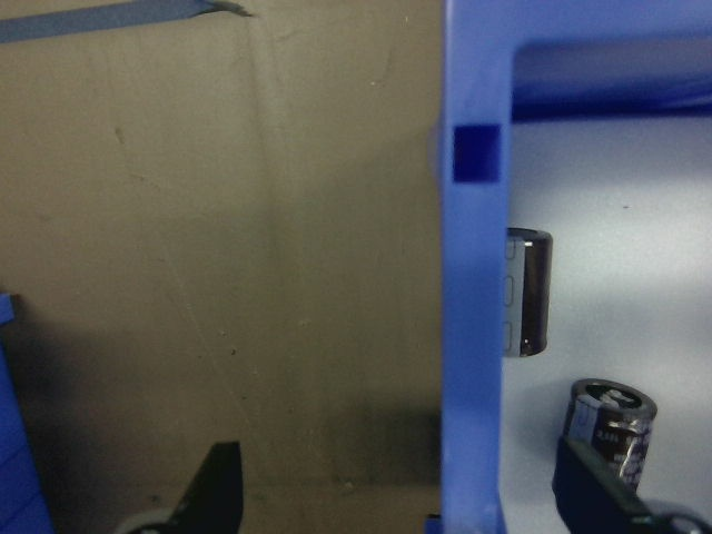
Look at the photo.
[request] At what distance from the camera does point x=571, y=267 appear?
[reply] 0.208 metres.
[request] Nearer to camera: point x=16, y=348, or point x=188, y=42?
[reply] Point x=188, y=42.
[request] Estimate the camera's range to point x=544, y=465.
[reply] 0.228 metres.
